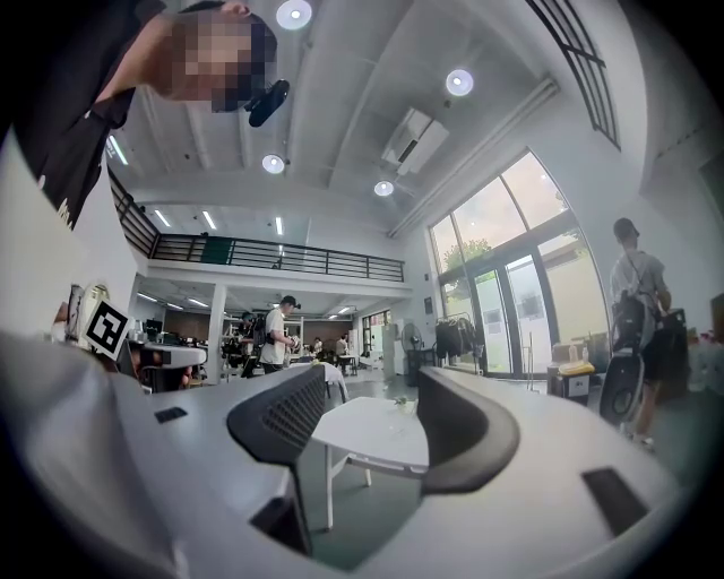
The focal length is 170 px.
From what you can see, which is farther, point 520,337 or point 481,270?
point 481,270

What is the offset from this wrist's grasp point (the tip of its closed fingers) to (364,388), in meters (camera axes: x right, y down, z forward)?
(-0.030, 2.501, 3.779)

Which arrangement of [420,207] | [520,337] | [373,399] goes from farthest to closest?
[420,207], [520,337], [373,399]

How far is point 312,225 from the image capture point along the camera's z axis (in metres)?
5.234

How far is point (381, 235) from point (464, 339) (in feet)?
14.217

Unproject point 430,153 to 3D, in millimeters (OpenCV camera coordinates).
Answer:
(1560, -3248, 3382)

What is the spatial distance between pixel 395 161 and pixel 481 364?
5.329 m

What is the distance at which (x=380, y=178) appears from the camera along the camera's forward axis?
4.930 metres

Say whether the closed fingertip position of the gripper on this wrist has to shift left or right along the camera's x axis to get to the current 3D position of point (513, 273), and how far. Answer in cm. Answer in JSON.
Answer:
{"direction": "right", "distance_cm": 300.7}

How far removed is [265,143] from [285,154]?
2.321ft

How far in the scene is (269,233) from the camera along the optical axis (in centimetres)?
668.5

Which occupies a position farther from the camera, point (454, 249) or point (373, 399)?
point (454, 249)

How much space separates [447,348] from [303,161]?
6649mm

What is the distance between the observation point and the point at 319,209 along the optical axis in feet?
17.220

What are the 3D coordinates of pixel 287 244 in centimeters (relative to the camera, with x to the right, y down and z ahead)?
(-220.5, -117.2, 447.5)

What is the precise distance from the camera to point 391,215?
6.273m

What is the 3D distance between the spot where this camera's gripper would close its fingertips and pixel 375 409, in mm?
1032

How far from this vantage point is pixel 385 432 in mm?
620

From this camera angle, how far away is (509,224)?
9.392 feet

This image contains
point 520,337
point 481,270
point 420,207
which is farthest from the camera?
point 420,207

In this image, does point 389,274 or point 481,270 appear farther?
point 389,274

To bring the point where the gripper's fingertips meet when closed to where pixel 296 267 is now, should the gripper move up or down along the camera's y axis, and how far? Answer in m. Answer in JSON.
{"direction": "up", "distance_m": 0.604}

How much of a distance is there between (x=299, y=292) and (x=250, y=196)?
360.4 centimetres

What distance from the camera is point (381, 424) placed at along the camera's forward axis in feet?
2.287

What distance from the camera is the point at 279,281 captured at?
405.8 centimetres

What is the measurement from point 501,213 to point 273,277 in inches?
221.22

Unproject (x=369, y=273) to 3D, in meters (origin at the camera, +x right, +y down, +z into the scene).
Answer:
(0.097, -0.422, 5.354)
